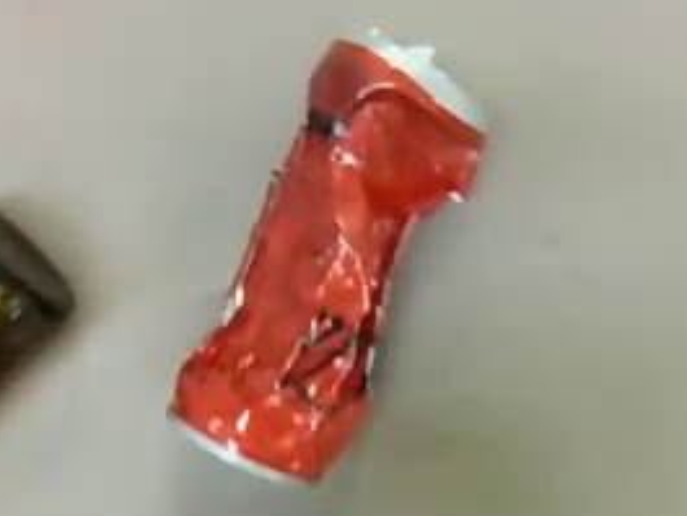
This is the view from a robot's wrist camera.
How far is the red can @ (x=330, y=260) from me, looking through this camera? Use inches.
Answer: Approximately 10.4 in.
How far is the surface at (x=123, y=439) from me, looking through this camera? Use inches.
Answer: Approximately 12.0 in.
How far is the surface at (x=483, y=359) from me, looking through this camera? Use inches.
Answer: Approximately 12.1 in.
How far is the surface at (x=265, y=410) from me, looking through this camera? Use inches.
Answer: Approximately 10.1 in.
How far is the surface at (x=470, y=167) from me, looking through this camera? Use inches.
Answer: Approximately 10.9 in.
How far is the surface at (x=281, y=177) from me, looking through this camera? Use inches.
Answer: Approximately 11.1 in.
